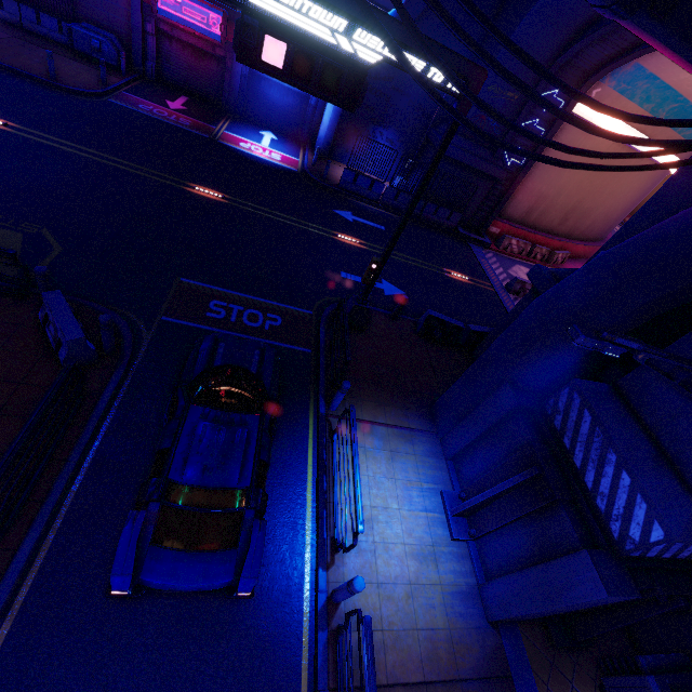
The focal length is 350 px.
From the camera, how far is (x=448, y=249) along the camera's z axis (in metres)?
20.0

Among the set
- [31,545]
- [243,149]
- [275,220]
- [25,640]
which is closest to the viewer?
[25,640]

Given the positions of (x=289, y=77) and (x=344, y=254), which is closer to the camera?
(x=289, y=77)

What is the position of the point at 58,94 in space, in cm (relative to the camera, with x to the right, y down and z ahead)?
(-1270, -1112, 1530)

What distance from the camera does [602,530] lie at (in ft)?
19.3

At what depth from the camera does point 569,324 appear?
680cm

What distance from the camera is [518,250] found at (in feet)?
76.5

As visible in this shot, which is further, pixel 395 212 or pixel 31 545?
pixel 395 212

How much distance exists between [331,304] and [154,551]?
28.4ft

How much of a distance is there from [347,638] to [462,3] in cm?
964

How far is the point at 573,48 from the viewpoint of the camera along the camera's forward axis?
15.9 meters

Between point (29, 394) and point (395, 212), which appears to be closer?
point (29, 394)

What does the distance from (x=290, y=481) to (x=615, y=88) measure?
80.7 feet

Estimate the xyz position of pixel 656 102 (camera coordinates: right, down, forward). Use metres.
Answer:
(16.71, -13.10, 18.59)

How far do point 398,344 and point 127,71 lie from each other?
73.3ft

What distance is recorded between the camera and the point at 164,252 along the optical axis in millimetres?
10953

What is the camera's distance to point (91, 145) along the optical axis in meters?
13.5

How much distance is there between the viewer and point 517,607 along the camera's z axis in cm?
635

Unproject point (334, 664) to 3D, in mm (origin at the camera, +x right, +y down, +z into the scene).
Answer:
(-183, 5141, 5586)

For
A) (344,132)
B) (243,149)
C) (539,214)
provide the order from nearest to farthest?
(243,149) → (344,132) → (539,214)

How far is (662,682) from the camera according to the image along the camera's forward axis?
6.04 meters

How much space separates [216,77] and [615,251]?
24.4 metres

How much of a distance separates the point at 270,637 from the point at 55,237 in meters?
11.2
